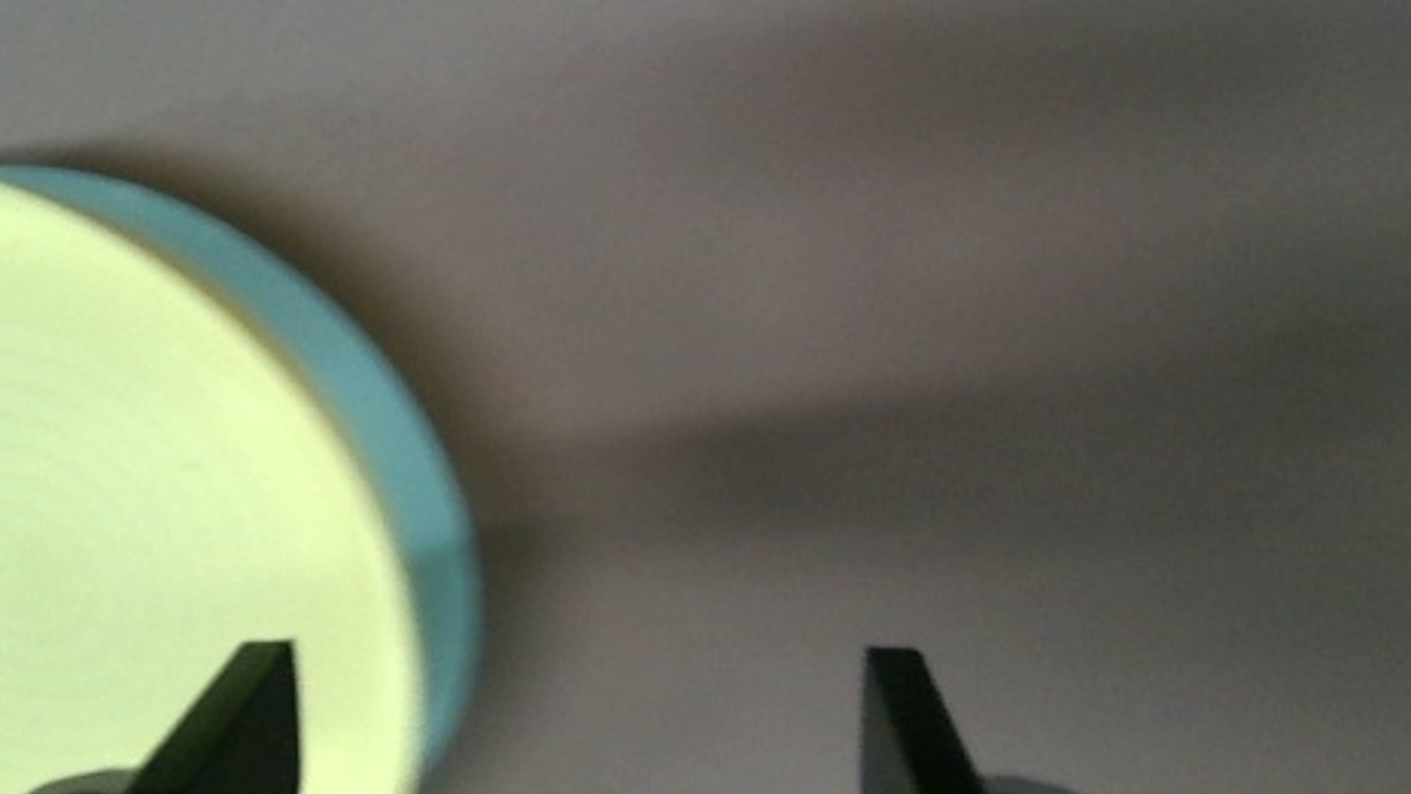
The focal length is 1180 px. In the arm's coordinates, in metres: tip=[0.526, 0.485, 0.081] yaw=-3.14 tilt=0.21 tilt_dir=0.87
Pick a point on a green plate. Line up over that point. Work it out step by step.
Green plate: pixel (41, 506)
Where the gripper would land: (670, 443)
Offset right in the picture ≈ -0.140 m
Offset up in the picture ≈ -0.018 m
Picture right, in the arm's axes = (cos(yaw), sin(yaw)) = (cos(-3.14), sin(-3.14)) = (-1.000, -0.002)
Picture up, in the arm's axes = (-sin(yaw), cos(yaw)) = (0.002, -1.000)
Move = offset right × picture right + offset up × picture up = -0.140 × (-1.000, -0.002) + (-0.018) × (0.002, -1.000) = (0.140, 0.018) m
New position = tip + move = (0.526, 0.485) + (0.140, 0.018) = (0.666, 0.503) m
Distance to move = √(0.140² + 0.018²) = 0.141 m
Lined up to begin with (within 0.02 m)? 0.141 ≥ 0.02, so no
